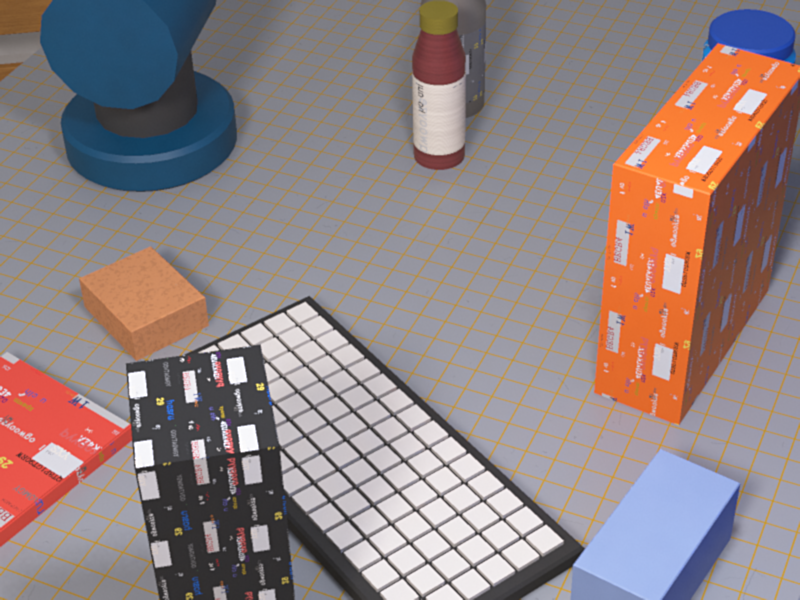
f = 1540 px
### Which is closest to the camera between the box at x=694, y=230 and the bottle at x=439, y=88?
That's the box.

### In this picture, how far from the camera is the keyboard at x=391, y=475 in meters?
Roughly 0.973 meters from the viewpoint.

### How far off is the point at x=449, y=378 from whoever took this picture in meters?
About 1.065 meters.

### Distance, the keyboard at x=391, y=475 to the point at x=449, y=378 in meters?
Straight line: 0.115 meters.

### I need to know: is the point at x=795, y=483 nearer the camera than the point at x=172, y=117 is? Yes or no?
yes

